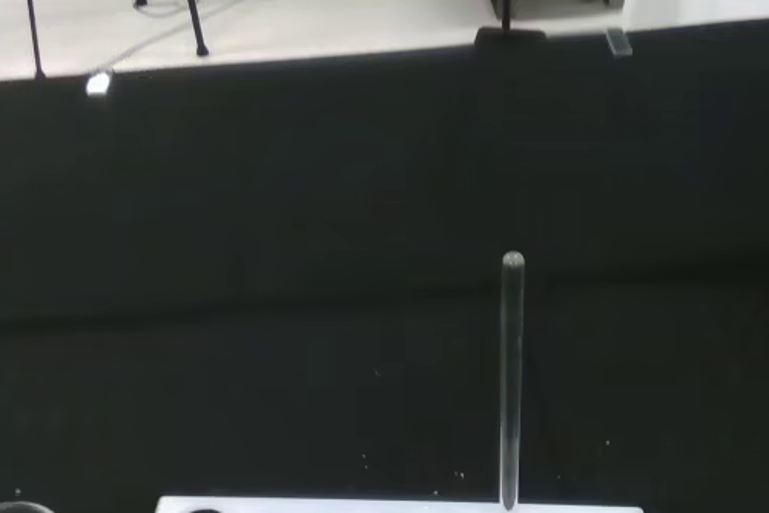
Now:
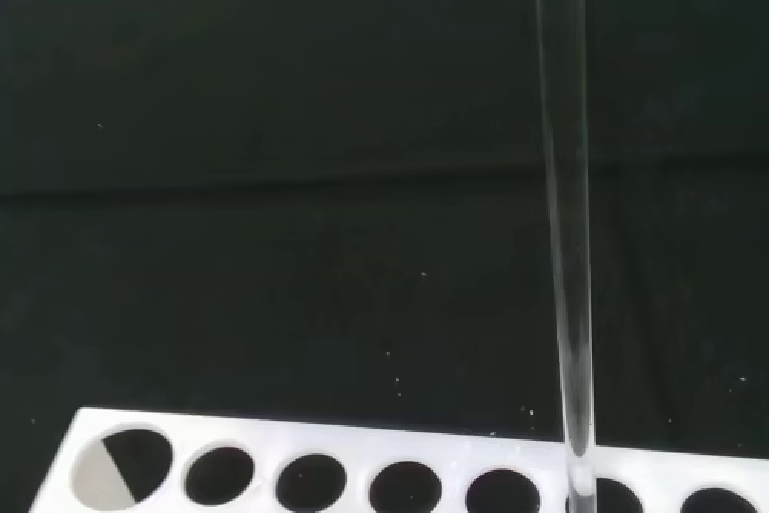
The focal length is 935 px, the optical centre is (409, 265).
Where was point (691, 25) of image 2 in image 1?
[568, 161]
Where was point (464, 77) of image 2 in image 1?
[397, 208]
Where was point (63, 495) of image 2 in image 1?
out of view
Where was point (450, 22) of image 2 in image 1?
[382, 159]
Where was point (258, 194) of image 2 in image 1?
[244, 311]
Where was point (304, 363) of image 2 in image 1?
[293, 447]
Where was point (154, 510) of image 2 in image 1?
out of view
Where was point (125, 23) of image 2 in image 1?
[115, 164]
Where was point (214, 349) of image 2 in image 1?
[223, 440]
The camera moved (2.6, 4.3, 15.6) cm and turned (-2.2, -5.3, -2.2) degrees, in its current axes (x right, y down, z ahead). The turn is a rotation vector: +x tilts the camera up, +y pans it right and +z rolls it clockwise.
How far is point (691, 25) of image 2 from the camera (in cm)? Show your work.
In image 1: (568, 161)
Lens distortion: small
Without the rotation = (568, 161) rotated by (2.2, 5.3, 2.2) degrees = (664, 130)
Disparity in y = 130 − 25 = 105 px
Pixels from centre = 130 − 265 = -135 px
Depth = (focal length × move down − pixels from centre × move ahead) / disparity = (935 × 4.3 − (-135) × 15.6) / 105 = (4020.5 − (-2106)) / 105 = 6126.5 / 105 = 58.3 cm
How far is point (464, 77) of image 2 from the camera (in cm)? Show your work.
In image 1: (397, 208)
Lens distortion: small
Without the rotation = (397, 208) rotated by (2.2, 5.3, 2.2) degrees = (487, 173)
Disparity in y = 173 − 77 = 96 px
Pixels from centre = 173 − 265 = -92 px
Depth = (focal length × move down − pixels from centre × move ahead) / disparity = (935 × 4.3 − (-92) × 15.6) / 96 = (4020.5 − (-1435.2)) / 96 = 5455.7 / 96 = 56.8 cm
